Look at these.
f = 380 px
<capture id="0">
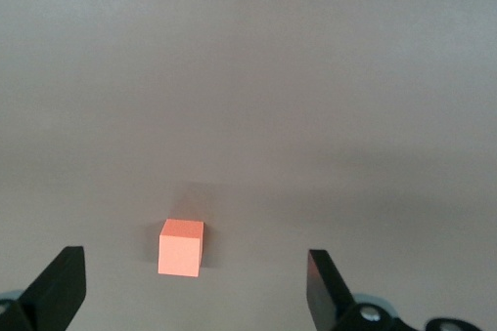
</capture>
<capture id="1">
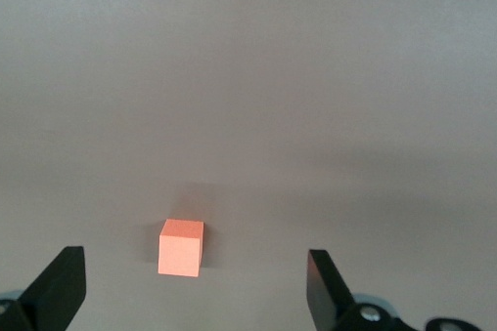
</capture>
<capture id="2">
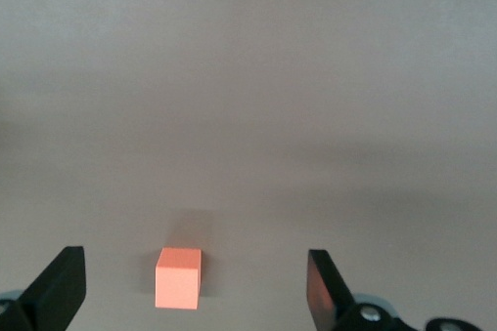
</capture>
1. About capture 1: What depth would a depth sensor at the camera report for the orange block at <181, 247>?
Around 561 mm.
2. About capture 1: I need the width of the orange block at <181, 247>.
Around 65 mm.
